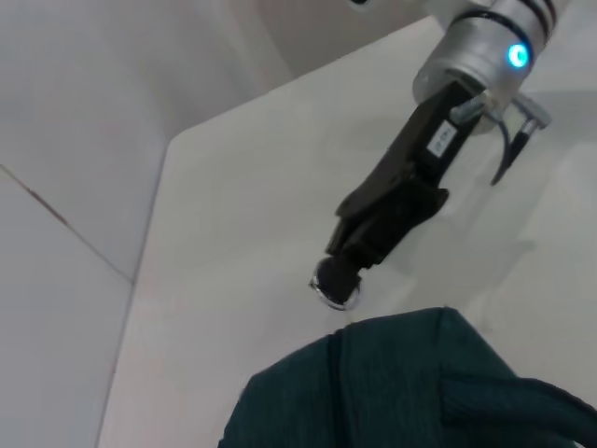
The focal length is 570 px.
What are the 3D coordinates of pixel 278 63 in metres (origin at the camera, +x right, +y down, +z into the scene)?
(-0.037, -0.424, 1.478)

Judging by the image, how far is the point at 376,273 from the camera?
0.47 meters

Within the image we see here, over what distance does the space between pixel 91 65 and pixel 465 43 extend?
45.4cm

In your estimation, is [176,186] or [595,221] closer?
[595,221]

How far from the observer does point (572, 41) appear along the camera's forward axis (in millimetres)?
556

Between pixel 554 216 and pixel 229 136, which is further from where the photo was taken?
pixel 229 136

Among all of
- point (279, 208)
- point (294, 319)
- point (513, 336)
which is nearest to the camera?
point (513, 336)

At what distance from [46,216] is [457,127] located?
0.36 metres

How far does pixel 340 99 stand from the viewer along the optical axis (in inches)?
26.41

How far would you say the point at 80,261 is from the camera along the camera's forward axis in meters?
0.54

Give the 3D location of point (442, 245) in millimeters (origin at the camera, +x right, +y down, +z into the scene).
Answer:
(120, 16, 458)

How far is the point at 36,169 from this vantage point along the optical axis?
519mm

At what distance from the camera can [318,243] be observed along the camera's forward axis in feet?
1.74

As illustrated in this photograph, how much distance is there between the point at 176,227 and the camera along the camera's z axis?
64.4 centimetres

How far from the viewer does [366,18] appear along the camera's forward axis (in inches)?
56.20

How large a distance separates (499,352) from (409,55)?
403mm

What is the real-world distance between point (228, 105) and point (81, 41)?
1.321 feet
